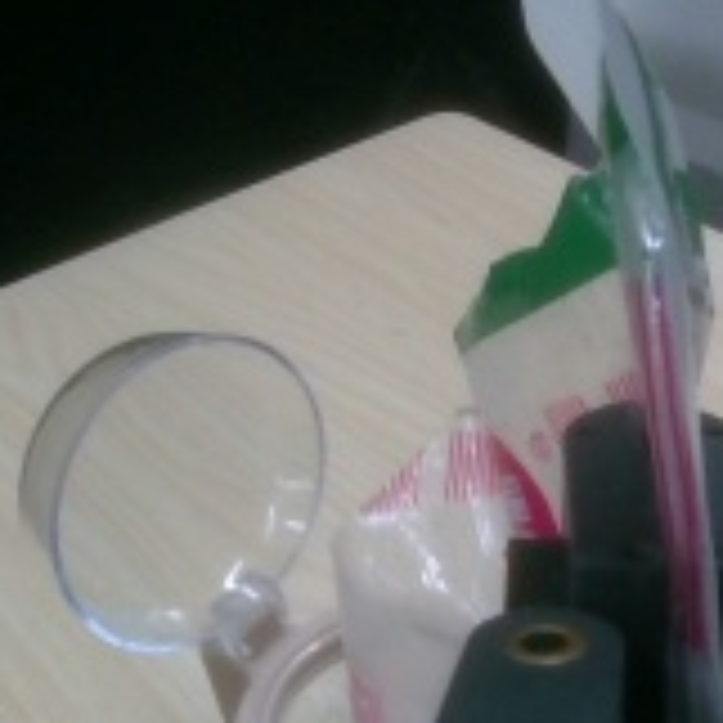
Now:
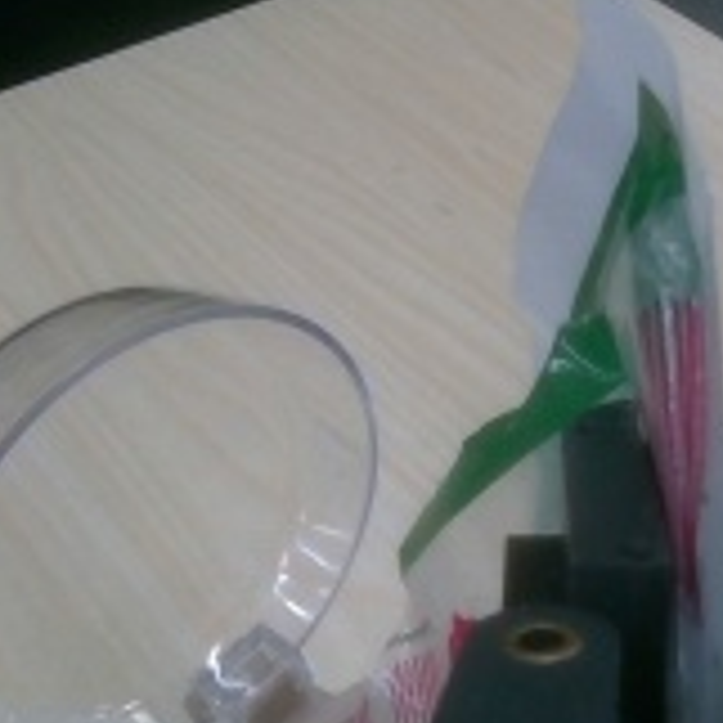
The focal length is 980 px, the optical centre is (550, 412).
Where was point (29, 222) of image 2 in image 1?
[66, 366]
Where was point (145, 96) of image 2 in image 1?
[155, 266]
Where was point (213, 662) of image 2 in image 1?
[229, 583]
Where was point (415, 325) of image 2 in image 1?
[376, 418]
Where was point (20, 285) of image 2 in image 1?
hidden
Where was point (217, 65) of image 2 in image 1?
[212, 238]
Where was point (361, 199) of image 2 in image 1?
[330, 329]
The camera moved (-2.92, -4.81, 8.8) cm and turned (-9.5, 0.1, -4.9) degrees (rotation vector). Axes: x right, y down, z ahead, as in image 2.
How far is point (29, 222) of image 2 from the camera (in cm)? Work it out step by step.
Same point in image 1: (66, 366)
Lens distortion: small
Corrected for the turn = (66, 366) rotated by (9.5, -0.1, 4.9) degrees = (64, 158)
Shift in y = 158 - 222 = -64 px
Pixels from centre = 158 - 412 = -254 px
Depth = (focal length * move down - pixels from centre * move ahead) / shift = (980 * (-4.81) - (-254) * 8.8) / (-64) = (-4713.8 - (-2235.2)) / (-64) = -2478.6 / (-64) = 38.7 cm
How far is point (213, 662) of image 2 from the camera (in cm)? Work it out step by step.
Same point in image 1: (229, 583)
Lens distortion: small
Corrected for the turn = (229, 583) rotated by (9.5, -0.1, 4.9) degrees = (225, 391)
Shift in y = 391 - 662 = -271 px
Pixels from centre = 391 - 412 = -21 px
Depth = (focal length * move down - pixels from centre * move ahead) / shift = (980 * (-4.81) - (-21) * 8.8) / (-271) = (-4713.8 - (-184.8)) / (-271) = -4529 / (-271) = 16.7 cm
